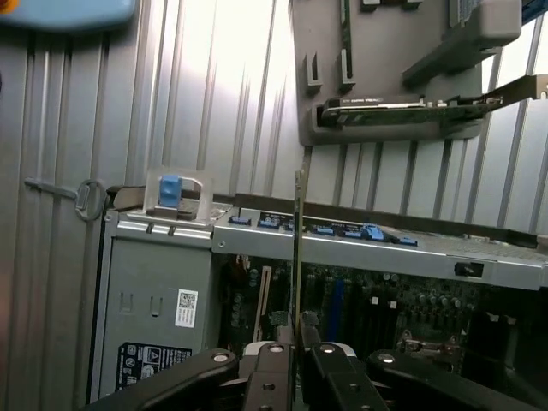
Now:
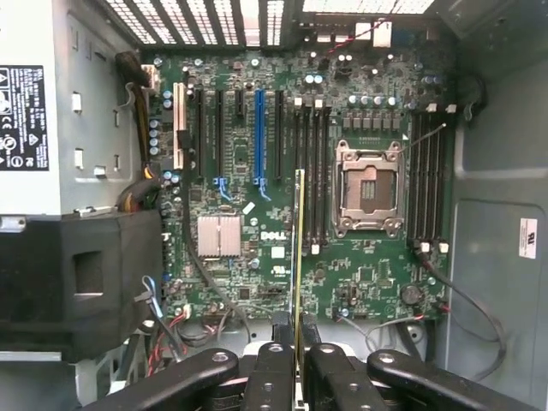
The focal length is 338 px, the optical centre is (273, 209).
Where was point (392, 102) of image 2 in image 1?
[457, 303]
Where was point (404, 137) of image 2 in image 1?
[463, 332]
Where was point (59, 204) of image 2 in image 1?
out of view
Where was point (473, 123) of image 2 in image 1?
[530, 337]
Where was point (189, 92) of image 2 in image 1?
[275, 277]
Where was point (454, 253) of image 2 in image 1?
out of view
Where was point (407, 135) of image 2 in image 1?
[465, 331]
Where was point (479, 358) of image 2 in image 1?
out of view
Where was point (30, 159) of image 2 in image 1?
out of view
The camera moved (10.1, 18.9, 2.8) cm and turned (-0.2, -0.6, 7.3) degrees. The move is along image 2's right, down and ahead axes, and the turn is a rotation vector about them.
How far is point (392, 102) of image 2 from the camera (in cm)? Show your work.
Same point in image 1: (457, 303)
Lens distortion: small
Without the rotation = (457, 303) rotated by (0.2, 0.6, -7.3) degrees = (472, 278)
Disparity in y = 278 - 102 = 176 px
Pixels from centre = 278 - 209 = 69 px
Depth = (focal length × move down - pixels from centre × move ahead) / disparity = (338 × 18.9 - 69 × 2.8) / 176 = (6388.2 - 193.2) / 176 = 6195 / 176 = 35.2 cm
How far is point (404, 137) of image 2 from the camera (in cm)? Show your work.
Same point in image 1: (463, 332)
Lens distortion: small
Without the rotation = (463, 332) rotated by (0.2, 0.6, -7.3) degrees = (482, 306)
Disparity in y = 306 - 137 = 169 px
Pixels from centre = 306 - 209 = 97 px
Depth = (focal length × move down - pixels from centre × move ahead) / disparity = (338 × 18.9 - 97 × 2.8) / 169 = (6388.2 - 271.6) / 169 = 6116.6 / 169 = 36.2 cm
